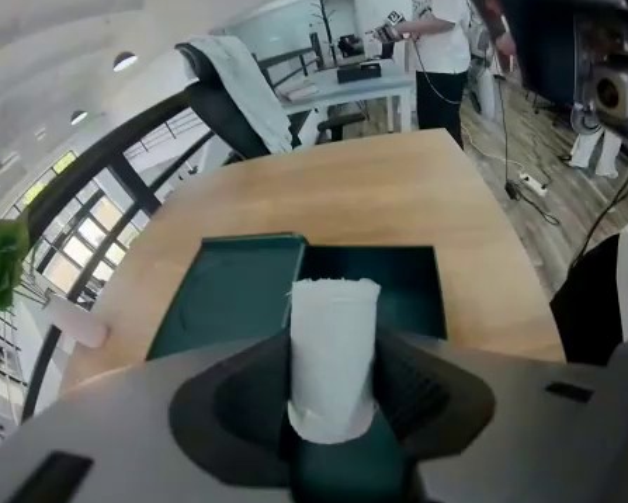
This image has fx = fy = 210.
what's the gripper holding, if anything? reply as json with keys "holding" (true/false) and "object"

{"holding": true, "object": "white roll-shaped item"}

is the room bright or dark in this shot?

bright

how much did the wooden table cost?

can't tell from a photo

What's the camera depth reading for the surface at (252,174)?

approx. 49.4 centimetres

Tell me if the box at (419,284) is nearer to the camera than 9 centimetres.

no

